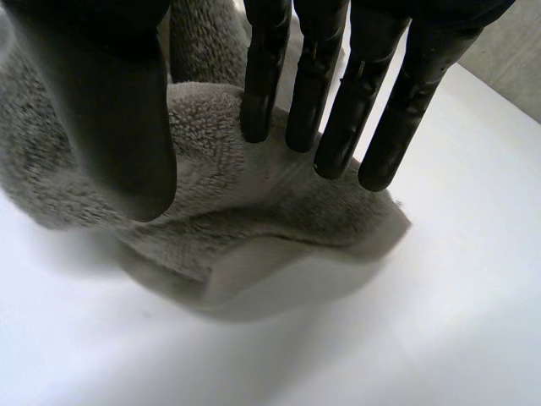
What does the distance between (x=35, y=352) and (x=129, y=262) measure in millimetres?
73

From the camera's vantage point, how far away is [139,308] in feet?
0.724

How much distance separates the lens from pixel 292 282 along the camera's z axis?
25.3 cm

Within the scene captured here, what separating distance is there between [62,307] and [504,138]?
0.573 meters

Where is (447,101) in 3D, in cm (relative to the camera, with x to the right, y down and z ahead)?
(28.0, -15.2, 51.3)

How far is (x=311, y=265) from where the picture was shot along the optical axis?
0.265 metres

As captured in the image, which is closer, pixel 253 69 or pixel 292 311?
pixel 253 69

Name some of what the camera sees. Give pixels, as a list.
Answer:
- heaped towel (254, 211)

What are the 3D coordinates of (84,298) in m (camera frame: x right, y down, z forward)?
(-0.120, 0.065, 0.218)

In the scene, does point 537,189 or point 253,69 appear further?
point 537,189

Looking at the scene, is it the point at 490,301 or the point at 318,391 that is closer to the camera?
the point at 318,391

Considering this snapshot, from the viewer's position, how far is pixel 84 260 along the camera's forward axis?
0.230 m

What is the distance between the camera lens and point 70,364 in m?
0.197

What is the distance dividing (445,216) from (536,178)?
0.647 feet

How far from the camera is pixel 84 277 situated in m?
0.224

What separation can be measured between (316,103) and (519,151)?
46.9cm

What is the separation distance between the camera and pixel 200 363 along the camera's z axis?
21.1 cm

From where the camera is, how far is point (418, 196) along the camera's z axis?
0.357 meters
